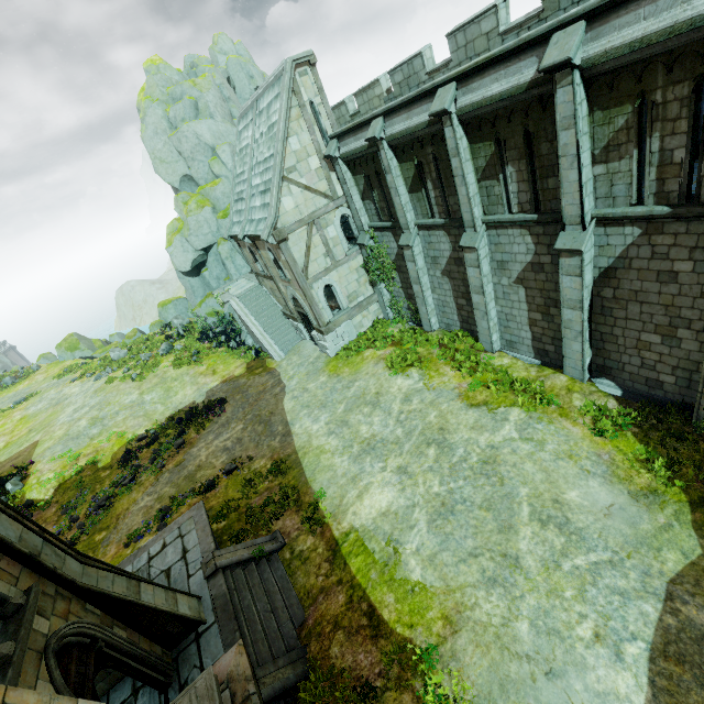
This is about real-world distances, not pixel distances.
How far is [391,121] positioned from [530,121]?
5.68 meters

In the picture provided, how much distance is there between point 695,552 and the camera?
7.74 m

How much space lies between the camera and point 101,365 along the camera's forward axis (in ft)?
109

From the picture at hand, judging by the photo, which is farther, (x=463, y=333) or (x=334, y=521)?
(x=463, y=333)

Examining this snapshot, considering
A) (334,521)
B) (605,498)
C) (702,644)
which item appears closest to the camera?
(702,644)

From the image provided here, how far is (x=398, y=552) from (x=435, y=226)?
12233mm

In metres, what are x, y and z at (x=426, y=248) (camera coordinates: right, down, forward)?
(3.39, -4.75, 16.09)

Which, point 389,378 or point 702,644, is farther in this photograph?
point 389,378

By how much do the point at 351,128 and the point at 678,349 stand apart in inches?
567

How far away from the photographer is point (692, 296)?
29.1 ft

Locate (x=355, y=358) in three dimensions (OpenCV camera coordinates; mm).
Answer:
(211, 331, 19266)

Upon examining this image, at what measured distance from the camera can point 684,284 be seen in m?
8.89

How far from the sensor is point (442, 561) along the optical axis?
30.0 feet

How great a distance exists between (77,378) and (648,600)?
40954 mm

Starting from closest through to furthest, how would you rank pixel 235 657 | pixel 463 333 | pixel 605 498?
1. pixel 235 657
2. pixel 605 498
3. pixel 463 333

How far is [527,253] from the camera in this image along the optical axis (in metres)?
12.1

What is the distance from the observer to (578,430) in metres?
11.0

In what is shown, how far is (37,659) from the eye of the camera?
5988 mm

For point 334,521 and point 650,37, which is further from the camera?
point 334,521

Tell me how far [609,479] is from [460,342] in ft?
25.9

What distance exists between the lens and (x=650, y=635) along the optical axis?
22.6ft

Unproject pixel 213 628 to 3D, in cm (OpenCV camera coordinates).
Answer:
(-361, 724, 921)

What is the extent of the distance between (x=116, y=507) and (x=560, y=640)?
18.6m
